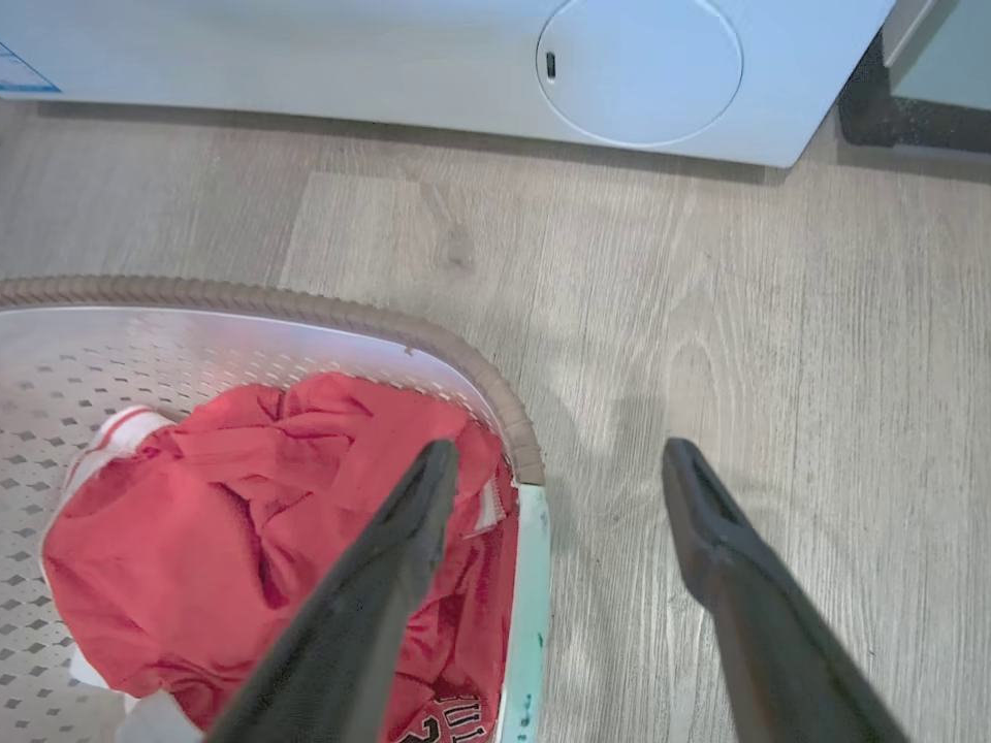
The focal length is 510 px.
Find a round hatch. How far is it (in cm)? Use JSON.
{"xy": [640, 67], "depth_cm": 26.4}
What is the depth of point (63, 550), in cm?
25.0
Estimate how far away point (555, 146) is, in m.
0.371
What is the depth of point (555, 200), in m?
0.364
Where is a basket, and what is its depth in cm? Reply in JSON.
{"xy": [202, 291], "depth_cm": 21.0}
